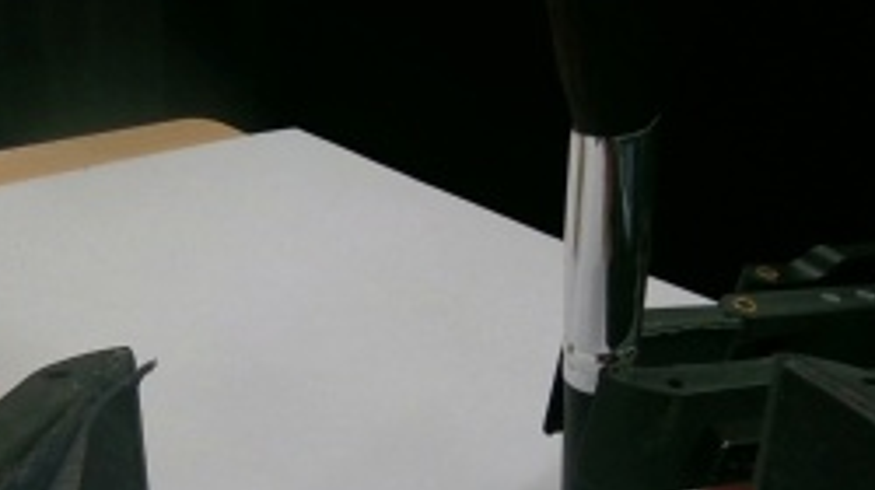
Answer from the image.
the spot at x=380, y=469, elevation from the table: 0 mm.
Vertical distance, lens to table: 191 mm.
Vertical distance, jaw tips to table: 127 mm.
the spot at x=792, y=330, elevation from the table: 114 mm.
